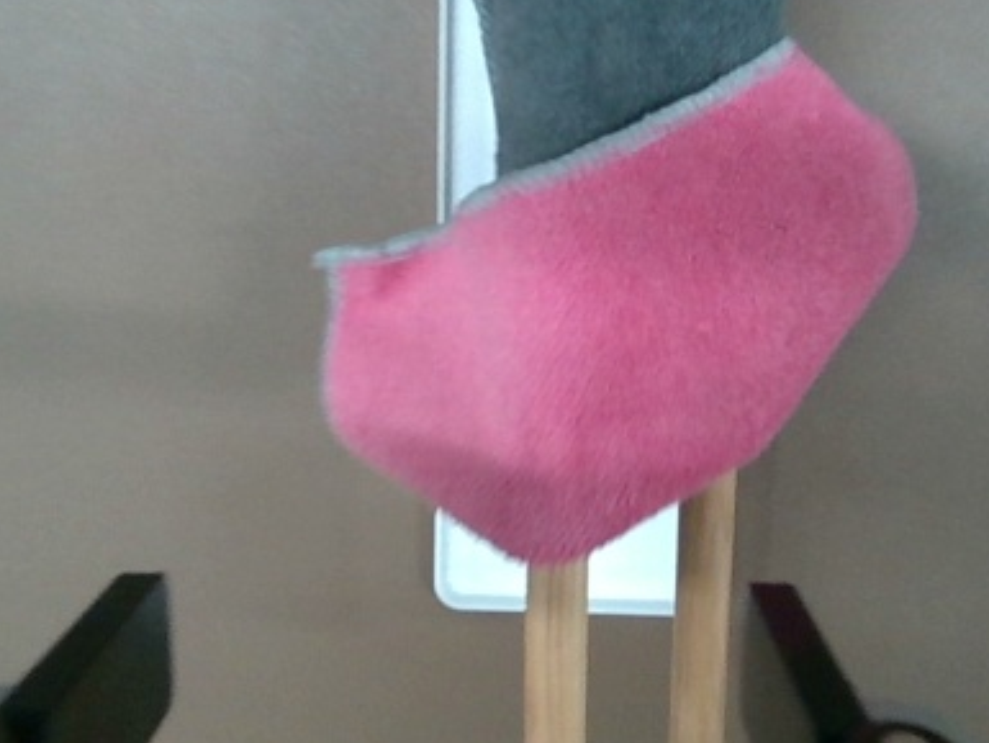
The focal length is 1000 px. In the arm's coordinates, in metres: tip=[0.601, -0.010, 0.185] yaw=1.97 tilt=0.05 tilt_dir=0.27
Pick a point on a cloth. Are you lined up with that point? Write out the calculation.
Cloth: pixel (630, 304)
Spot straight below the gripper: (479, 495)
Gap right in the picture ≈ 0.034 m
Gap up in the picture ≈ 0.044 m
Picture right, in the arm's axes = (cos(yaw), sin(yaw)) = (cos(1.97), sin(1.97)) = (-0.389, 0.921)
Picture up, in the arm's axes = (-sin(yaw), cos(yaw)) = (-0.921, -0.389)
Move = gap right · picture right + gap up · picture up = 0.034 · (-0.389, 0.921) + 0.044 · (-0.921, -0.389) = (-0.054, 0.014) m
Goal = tip + move = (0.601, -0.010) + (-0.054, 0.014) = (0.547, 0.004) m
Length of the move = √((-0.054)² + 0.014²) = 0.056 m
Lined up (within 0.02 m)? 0.056 ≥ 0.02, so no
